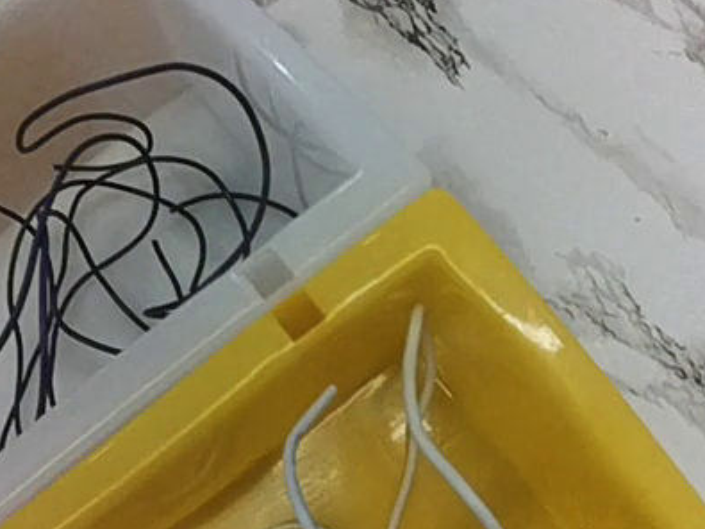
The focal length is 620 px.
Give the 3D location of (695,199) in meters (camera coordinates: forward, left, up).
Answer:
(0.194, -0.120, 0.024)

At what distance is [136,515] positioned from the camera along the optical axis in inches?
4.44

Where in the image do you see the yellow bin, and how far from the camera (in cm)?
[634, 467], 9.3 cm

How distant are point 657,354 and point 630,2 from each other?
147mm

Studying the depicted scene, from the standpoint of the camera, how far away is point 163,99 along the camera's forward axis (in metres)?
0.206

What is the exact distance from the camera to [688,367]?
17.5 centimetres

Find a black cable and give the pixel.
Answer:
[81, 226]

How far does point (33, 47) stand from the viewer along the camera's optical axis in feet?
0.485

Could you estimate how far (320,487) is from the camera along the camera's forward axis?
164 mm

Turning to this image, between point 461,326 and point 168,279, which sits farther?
point 168,279

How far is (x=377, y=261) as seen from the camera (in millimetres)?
106

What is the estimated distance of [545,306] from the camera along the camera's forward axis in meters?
0.102

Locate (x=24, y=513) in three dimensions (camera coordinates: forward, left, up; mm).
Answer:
(94, 59, -44)

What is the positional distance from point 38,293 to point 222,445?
0.110 metres

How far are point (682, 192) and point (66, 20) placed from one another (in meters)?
0.204

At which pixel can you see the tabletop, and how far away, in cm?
(652, 145), 20.1 cm

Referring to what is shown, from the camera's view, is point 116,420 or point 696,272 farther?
point 696,272

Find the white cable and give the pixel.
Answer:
(413,395)

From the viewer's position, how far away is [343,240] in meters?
0.108

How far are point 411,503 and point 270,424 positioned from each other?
0.193 ft

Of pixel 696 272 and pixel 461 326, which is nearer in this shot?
pixel 461 326
